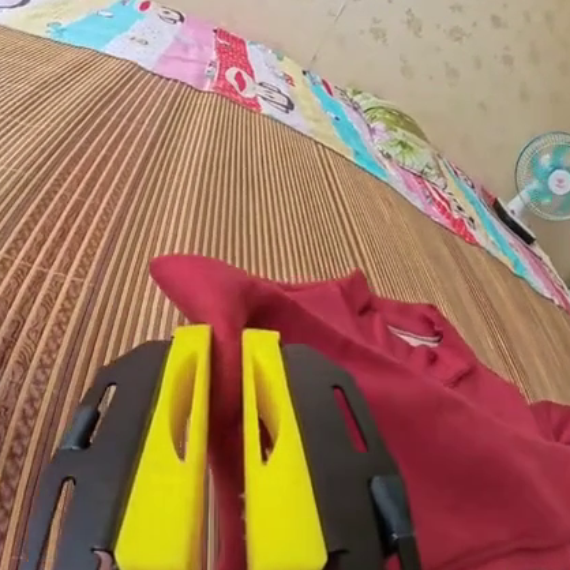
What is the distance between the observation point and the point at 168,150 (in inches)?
19.49

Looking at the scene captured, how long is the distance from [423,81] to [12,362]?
1852 mm

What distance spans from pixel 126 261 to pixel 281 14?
4.836 feet

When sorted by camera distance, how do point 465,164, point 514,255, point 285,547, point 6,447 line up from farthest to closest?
point 465,164 → point 514,255 → point 6,447 → point 285,547

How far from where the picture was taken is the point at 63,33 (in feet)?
2.13

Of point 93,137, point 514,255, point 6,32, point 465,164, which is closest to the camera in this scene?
point 93,137

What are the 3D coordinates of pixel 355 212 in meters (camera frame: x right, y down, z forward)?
(0.123, -0.128, 0.668)

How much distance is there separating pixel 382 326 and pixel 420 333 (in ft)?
0.27

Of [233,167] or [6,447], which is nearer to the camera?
[6,447]

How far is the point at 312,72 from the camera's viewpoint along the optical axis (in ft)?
4.88

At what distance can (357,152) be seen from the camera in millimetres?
980

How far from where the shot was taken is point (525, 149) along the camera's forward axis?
1.59 m

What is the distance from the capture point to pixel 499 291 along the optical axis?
0.91 m

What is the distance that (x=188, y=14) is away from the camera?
1.29 m

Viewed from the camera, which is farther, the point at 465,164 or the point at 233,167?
the point at 465,164

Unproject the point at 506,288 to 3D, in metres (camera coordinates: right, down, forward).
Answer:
(0.608, -0.006, 0.970)

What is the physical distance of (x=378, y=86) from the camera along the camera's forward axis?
61.98 inches

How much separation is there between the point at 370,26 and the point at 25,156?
5.075 ft

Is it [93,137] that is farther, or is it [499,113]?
[499,113]

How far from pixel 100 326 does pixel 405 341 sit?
337 mm

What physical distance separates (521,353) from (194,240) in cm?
71.0

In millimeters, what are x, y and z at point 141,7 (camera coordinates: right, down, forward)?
(-461, -995, 1106)

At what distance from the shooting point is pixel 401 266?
0.63 metres
